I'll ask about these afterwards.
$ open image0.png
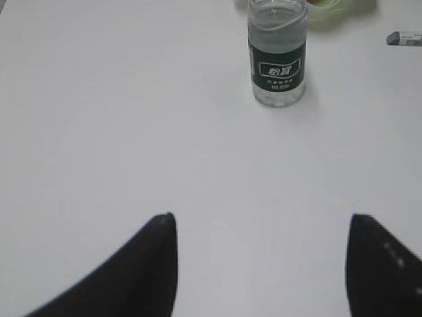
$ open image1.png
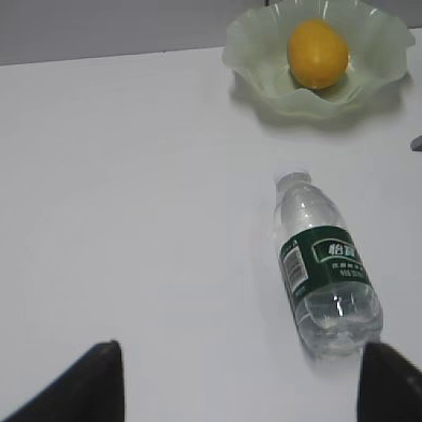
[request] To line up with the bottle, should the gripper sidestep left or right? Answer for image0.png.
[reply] right
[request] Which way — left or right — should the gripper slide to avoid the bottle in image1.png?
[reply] left
